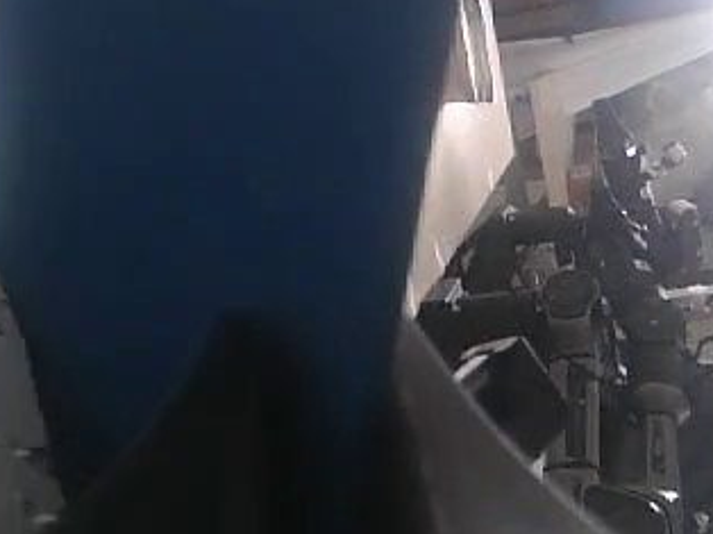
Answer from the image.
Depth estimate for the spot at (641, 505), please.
Roughly 871 mm

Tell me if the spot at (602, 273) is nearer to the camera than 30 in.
No

